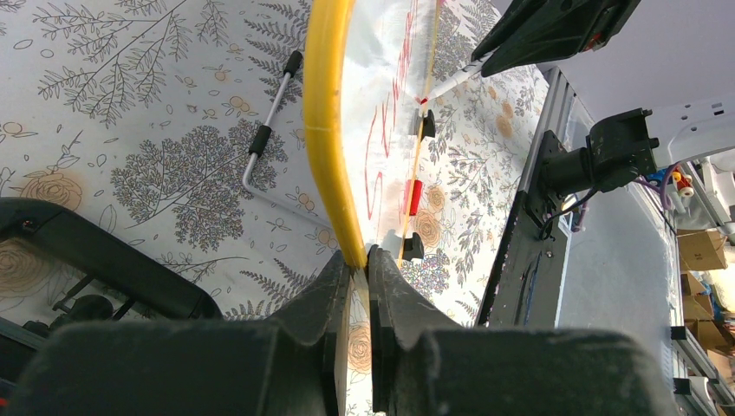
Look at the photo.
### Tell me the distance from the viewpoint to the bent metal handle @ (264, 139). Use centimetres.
~30.5 centimetres

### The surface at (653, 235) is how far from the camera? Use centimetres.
~85.5 centimetres

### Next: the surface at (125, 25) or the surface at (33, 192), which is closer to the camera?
the surface at (33, 192)

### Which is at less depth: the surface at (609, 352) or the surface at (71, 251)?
the surface at (609, 352)

